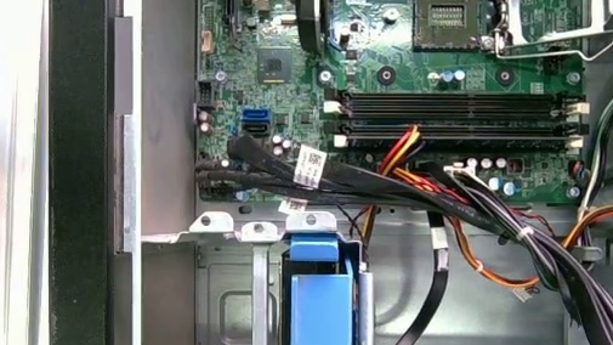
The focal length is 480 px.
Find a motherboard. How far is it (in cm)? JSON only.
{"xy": [340, 40], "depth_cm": 30.3}
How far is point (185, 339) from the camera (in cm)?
28.9
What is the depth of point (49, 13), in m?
0.15
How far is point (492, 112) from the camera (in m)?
0.30
